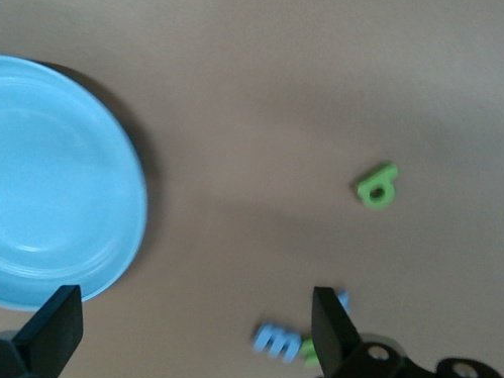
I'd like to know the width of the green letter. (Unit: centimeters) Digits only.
3
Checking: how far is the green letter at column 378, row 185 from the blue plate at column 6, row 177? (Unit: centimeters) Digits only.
28
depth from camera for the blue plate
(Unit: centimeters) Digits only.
30
